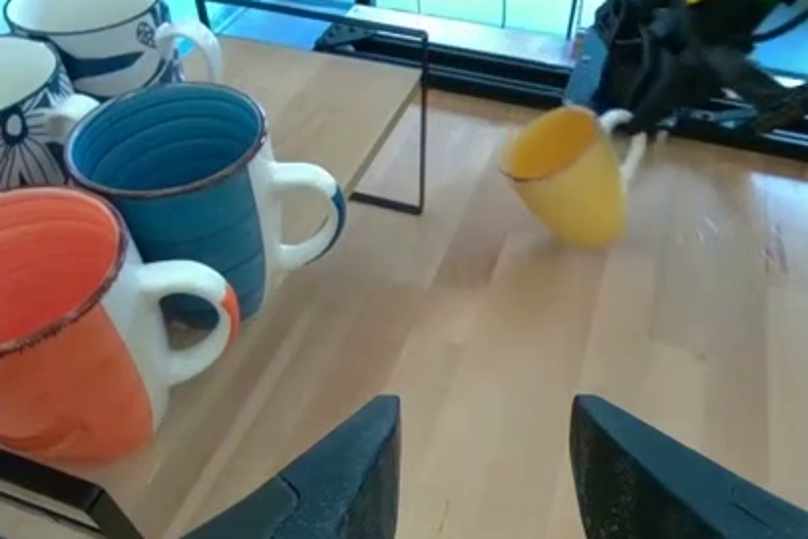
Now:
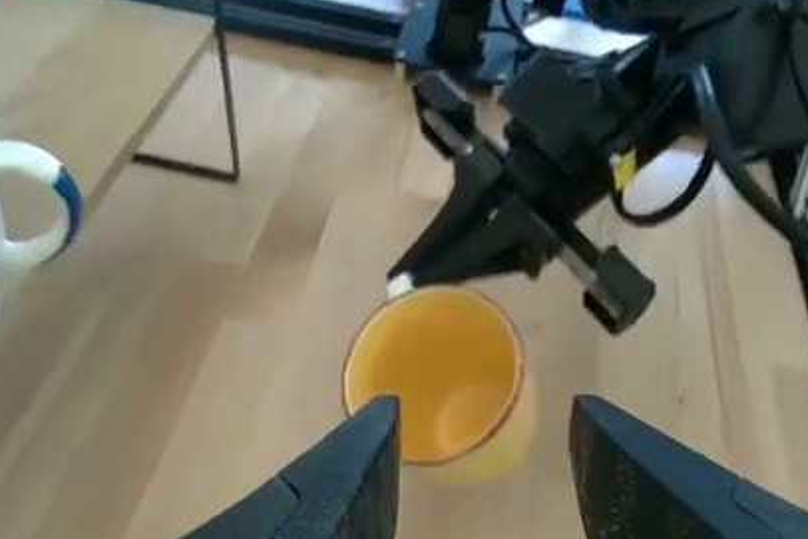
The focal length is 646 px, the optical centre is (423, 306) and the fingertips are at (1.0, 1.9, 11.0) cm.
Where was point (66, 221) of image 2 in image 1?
[333, 227]
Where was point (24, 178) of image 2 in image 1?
[312, 191]
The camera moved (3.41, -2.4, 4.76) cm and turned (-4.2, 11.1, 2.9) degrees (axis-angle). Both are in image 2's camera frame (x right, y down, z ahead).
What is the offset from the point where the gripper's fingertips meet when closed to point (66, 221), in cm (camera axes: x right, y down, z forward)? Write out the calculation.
In image 1: (333, 227)
Lens distortion: small
Corrected for the turn = (333, 227) rotated by (4.2, -11.1, -2.9) degrees = (193, 181)
Parallax in x = 193 − 66 = 127 px
Pixels from centre = 193 − 423 = -230 px
Depth = (focal length × move right − pixels from centre × move ahead) ÷ parallax = (646 × 3.41 − (-230) × 4.76) ÷ 127 = (2202.86 − (-1094.8)) ÷ 127 = 3297.66 ÷ 127 = 26.0 cm
Right of the camera = (x − centre x) × depth ÷ focal length = (66 − 423) × 26.0 ÷ 646 = -14.4 cm
Down from the camera = (y − centre y) × depth ÷ focal length = (221 − 306) × 26.0 ÷ 646 = -3.4 cm
Offset = (right, down, depth) − fingertips = (-14.4, -3.4, 26.0) − (1.0, 1.9, 11.0) = (-15.4, -5.3, 15.0) cm
Would closing now pinch that exact spot? no
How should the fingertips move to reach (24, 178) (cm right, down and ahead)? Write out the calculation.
In image 1: (312, 191)
Lens distortion: small
Corrected for the turn = (312, 191) rotated by (4.2, -11.1, -2.9) degrees = (166, 143)
Parallax in x = 166 − 24 = 142 px
Pixels from centre = 166 − 423 = -257 px
Depth = (focal length × move right − pixels from centre × move ahead) ÷ parallax = (646 × 3.41 − (-257) × 4.76) ÷ 142 = (2202.86 − (-1223.32)) ÷ 142 = 3426.18 ÷ 142 = 24.1 cm
Right of the camera ≈ -15.0 cm
Down from the camera ≈ -4.9 cm
Offset = (right, down, depth) − fingertips = (-15.0, -4.9, 24.1) − (1.0, 1.9, 11.0) = (-16.0, -6.8, 13.1) cm
Would closing now pinch that exact spot? no
